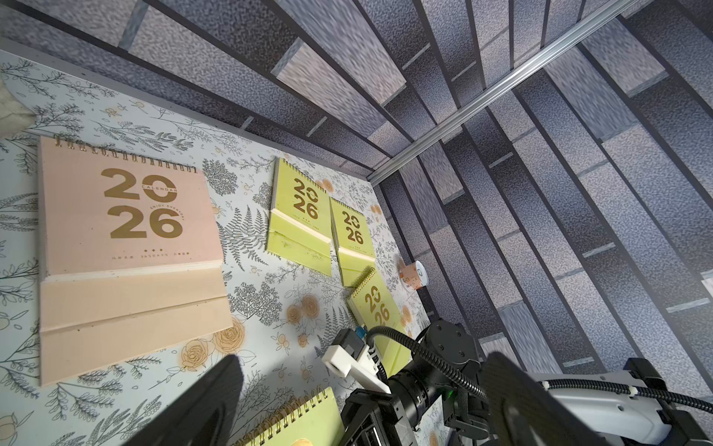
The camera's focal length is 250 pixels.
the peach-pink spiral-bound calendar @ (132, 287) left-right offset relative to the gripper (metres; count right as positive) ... -0.230
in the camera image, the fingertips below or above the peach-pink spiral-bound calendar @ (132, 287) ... below
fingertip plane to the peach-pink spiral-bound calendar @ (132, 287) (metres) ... 0.135
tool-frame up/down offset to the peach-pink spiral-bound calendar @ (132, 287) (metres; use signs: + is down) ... 0.081
